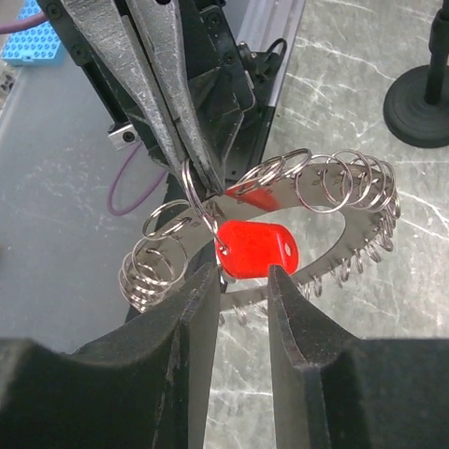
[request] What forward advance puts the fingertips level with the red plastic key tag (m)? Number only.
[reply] 0.013
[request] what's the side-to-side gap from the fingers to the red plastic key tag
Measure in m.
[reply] right 0.007
